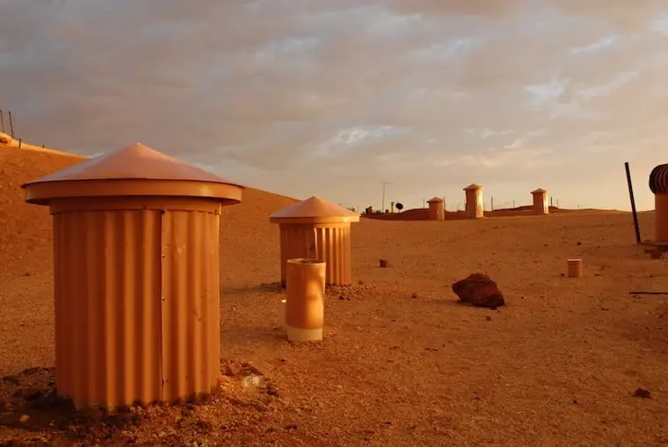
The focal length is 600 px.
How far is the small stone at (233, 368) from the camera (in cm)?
549.2
